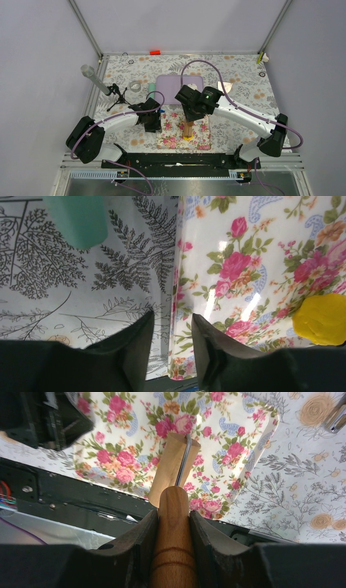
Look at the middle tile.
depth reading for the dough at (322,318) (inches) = 6.8
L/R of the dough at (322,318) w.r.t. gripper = right
